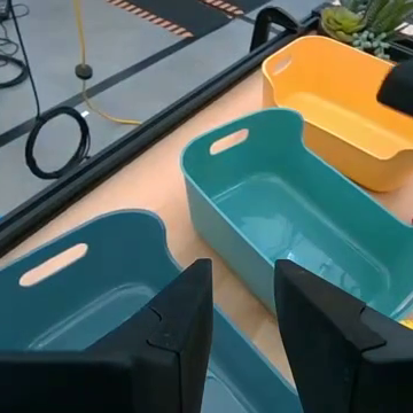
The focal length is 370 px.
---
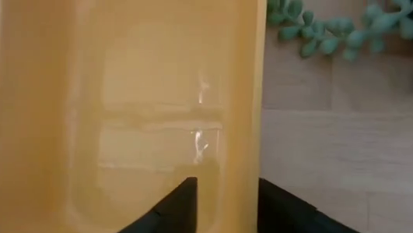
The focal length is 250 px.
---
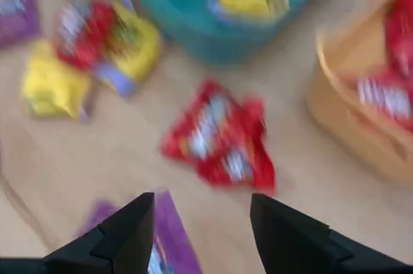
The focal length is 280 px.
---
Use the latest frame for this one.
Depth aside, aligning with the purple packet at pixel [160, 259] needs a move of 0.024 meters to the left and 0.102 meters down.
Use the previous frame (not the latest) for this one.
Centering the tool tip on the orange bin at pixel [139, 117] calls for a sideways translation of 0.051 meters to the left.
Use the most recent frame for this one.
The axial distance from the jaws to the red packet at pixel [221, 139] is 0.119 meters.
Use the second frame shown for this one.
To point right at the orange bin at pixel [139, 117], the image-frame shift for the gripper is up.
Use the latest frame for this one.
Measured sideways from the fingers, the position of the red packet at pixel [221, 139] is 0.026 meters to the right.
